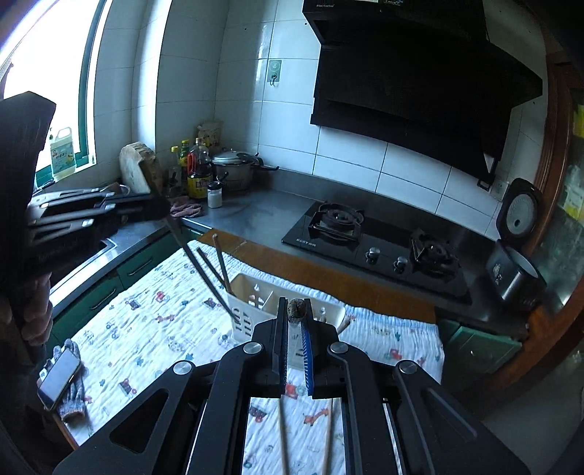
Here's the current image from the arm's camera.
Query: Measure pixel (x=250, y=286) to the white utensil holder at (x=252, y=292), straight line.
Result: They're about 1.4 cm apart.
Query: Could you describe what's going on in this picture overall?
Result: This is a kitchen with a dark countertop, a two-burner gas hob and white wall tiles. In the middle, a white holder with compartments stands on a printed white cloth, and a black gripper reaches in from the bottom. Bottles and a pot sit in the back corner, and another black robotic hand is visible on the left.
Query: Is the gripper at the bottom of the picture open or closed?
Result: Mostly closed, with its tips close together.
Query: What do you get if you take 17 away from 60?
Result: It's 43.
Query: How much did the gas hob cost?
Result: The photo doesn't show what the hob cost, so I can't tell.
Query: What distance is the patterned cloth at (x=153, y=322) from the camera at?
Result: Somewhere near 41.6 cm.
